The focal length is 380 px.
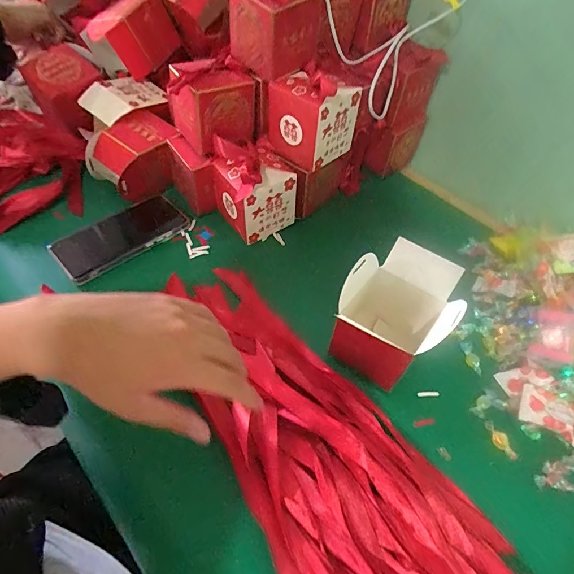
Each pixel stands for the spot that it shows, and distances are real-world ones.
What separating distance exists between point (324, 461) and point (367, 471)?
0.04 m

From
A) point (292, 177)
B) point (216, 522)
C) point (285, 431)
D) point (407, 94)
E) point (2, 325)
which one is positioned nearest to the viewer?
point (2, 325)

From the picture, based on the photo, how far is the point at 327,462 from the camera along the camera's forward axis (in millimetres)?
337

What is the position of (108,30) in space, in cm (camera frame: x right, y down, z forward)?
(-30.1, -43.3, 64.4)

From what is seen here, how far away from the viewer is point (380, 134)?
57.7cm

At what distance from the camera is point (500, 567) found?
30.7cm

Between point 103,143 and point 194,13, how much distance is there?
329 mm

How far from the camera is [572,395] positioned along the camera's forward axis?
409mm

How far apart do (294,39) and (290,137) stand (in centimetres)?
11.0

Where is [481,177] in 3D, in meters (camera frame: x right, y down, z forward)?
(0.326, -0.184, 0.641)

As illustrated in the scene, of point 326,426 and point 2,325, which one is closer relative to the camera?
point 2,325

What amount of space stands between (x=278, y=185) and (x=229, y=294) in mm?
154

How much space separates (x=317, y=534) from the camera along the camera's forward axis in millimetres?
317

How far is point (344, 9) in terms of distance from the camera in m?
0.49

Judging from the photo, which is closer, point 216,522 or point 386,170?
point 216,522

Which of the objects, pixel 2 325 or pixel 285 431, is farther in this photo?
pixel 285 431

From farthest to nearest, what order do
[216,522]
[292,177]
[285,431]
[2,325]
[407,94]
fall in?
[407,94] > [292,177] > [216,522] > [285,431] > [2,325]

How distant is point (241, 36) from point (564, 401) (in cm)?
54.7

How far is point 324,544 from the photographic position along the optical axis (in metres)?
0.31

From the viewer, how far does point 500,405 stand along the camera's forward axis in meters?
0.41

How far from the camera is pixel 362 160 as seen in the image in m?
0.60

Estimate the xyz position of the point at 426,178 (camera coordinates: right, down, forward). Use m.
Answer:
(0.250, -0.194, 0.683)

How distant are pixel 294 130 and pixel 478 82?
315 millimetres
